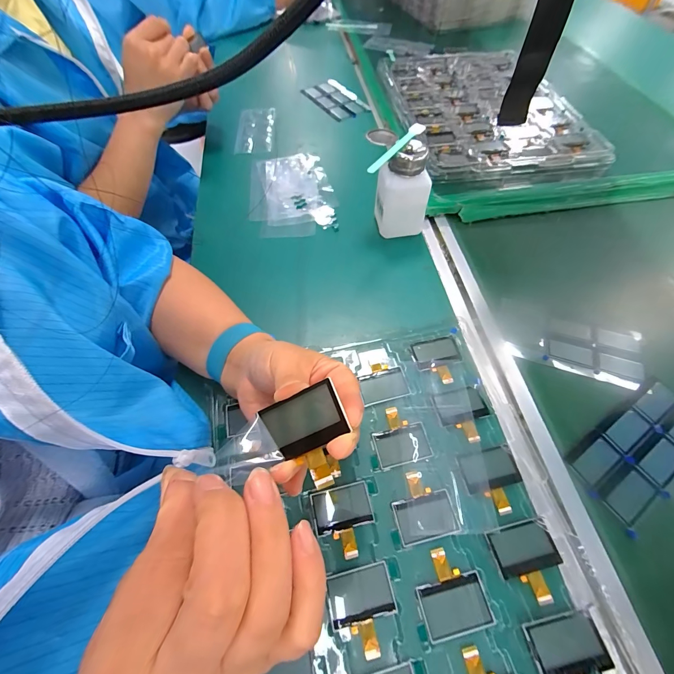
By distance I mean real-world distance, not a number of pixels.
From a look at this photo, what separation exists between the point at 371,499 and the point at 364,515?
0.043ft

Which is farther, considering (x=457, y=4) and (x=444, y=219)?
(x=457, y=4)

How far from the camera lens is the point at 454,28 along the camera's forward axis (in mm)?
713

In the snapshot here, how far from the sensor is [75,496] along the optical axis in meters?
0.19

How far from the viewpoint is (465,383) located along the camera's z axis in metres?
0.30

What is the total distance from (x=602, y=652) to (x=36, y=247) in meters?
0.44

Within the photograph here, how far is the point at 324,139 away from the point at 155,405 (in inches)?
21.41

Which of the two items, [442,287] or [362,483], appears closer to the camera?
[362,483]

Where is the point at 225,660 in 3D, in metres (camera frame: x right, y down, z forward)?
(-0.039, 0.113, 0.111)

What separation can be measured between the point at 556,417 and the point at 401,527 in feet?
0.58

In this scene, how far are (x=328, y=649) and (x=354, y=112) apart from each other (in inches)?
27.79

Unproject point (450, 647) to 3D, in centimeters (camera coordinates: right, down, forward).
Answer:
(7.6, 20.6, 21.1)

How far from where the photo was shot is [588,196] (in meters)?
0.44

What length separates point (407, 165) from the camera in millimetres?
334

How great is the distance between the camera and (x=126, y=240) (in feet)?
0.90

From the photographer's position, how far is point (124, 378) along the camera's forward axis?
0.705 ft

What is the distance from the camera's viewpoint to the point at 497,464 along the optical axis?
265 mm

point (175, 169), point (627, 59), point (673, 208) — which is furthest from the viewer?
point (627, 59)

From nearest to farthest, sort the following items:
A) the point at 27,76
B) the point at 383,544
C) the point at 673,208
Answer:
1. the point at 383,544
2. the point at 27,76
3. the point at 673,208

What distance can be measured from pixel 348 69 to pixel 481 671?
89.8 centimetres

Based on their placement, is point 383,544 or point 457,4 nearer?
point 383,544

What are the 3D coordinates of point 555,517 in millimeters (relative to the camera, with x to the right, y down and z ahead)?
(168, 139, 245)

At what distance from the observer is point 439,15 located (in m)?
0.70
